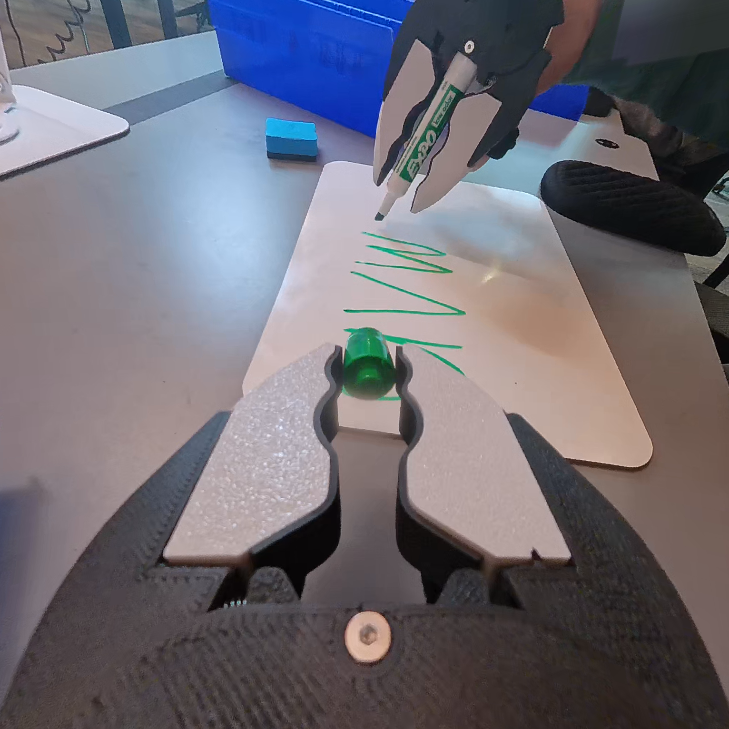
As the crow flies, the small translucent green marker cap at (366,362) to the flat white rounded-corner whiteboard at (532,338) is 18 cm.
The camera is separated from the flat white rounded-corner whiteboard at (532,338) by 26 cm.
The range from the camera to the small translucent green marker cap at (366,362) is 12 cm.
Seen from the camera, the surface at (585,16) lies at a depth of 26 cm.
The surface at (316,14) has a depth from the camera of 42 cm.
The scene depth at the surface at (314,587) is 15 cm.
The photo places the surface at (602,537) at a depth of 7 cm.
